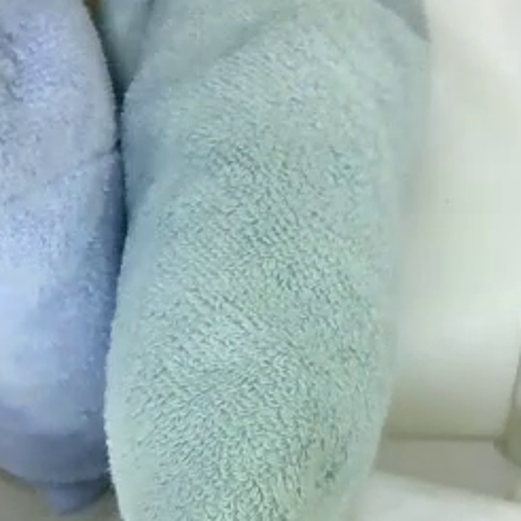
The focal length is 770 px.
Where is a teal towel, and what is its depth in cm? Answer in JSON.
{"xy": [267, 43], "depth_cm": 16.3}
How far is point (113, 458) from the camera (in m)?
0.13
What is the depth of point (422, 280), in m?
0.28
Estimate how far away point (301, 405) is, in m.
0.12
